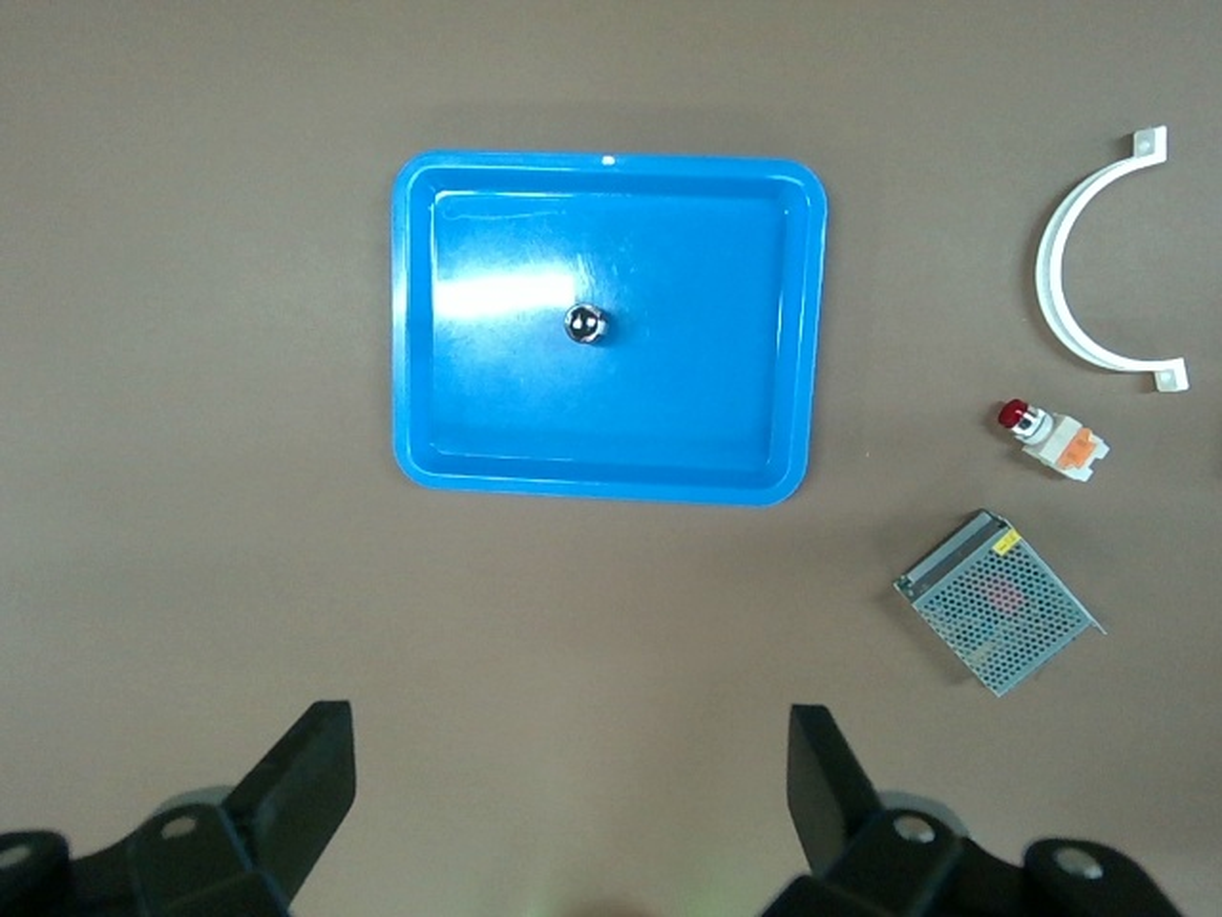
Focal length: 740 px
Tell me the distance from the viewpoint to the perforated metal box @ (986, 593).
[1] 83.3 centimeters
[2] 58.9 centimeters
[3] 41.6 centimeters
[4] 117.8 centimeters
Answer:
2
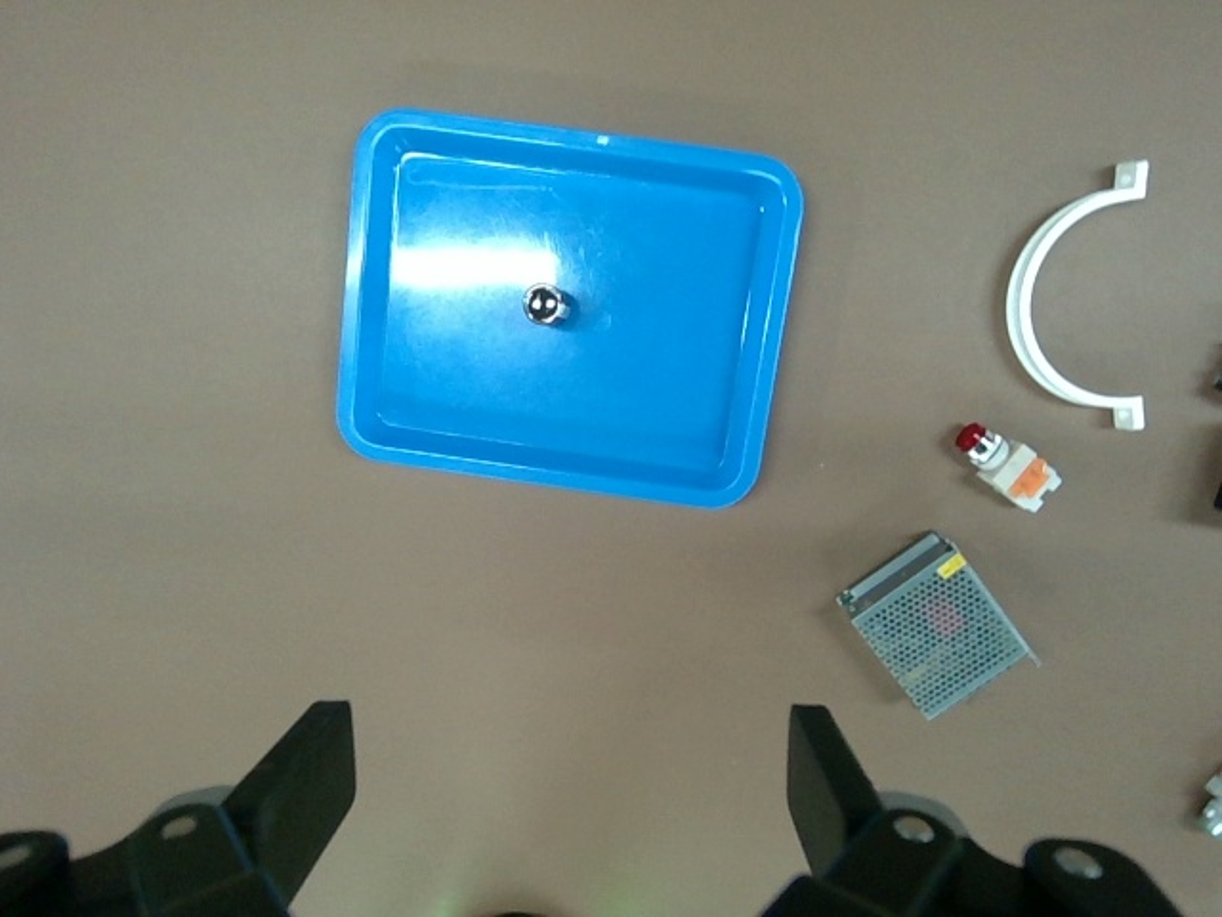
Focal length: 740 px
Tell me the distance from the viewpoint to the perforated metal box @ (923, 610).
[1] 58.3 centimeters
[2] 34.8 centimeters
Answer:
1
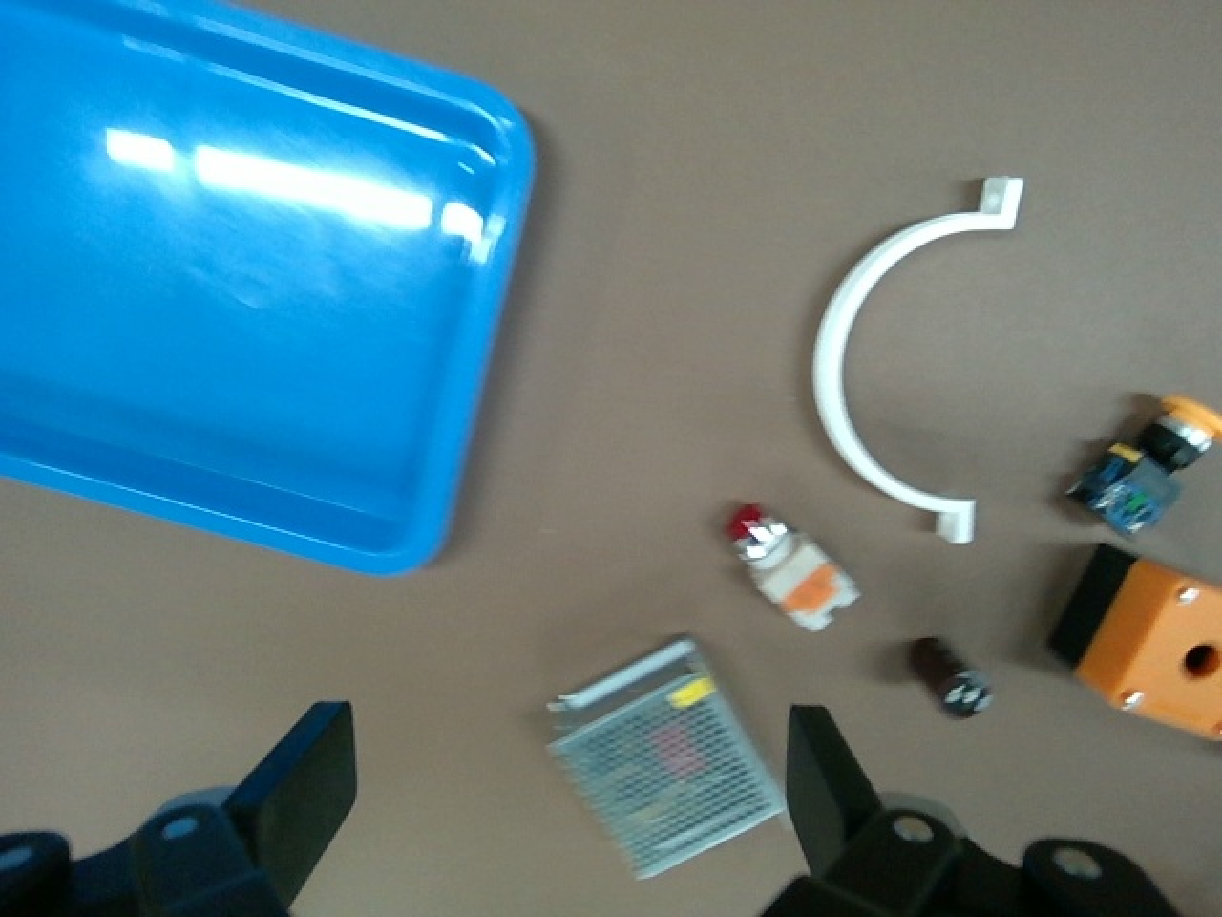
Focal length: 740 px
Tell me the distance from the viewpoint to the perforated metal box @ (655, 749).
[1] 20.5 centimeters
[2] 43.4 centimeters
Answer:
2
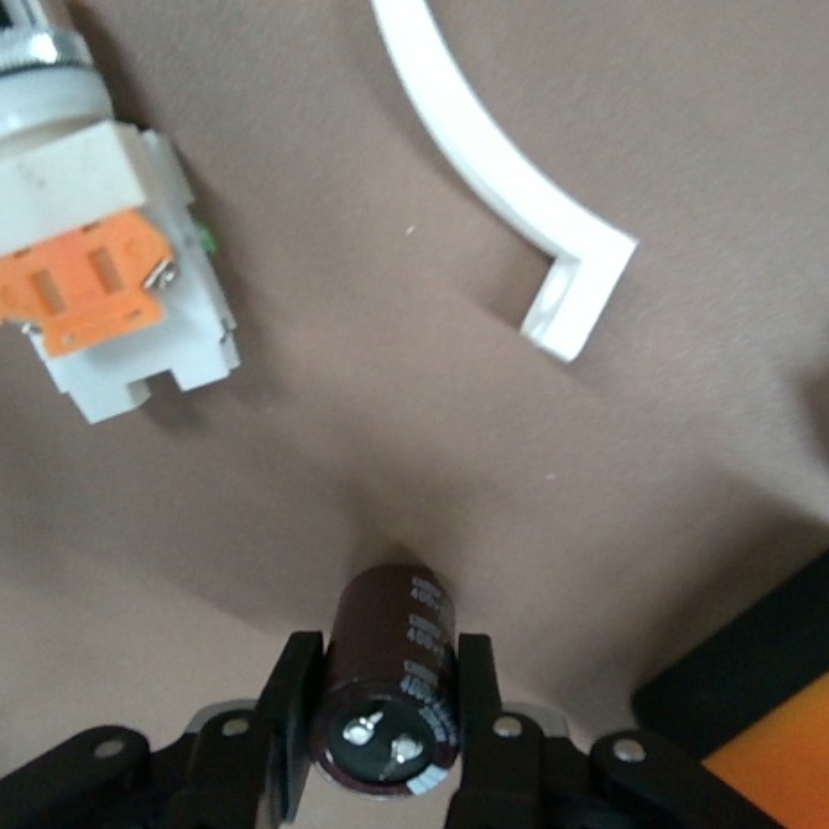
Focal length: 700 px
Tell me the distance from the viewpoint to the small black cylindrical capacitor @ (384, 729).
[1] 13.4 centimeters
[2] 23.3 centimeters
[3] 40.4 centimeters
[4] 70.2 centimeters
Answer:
1
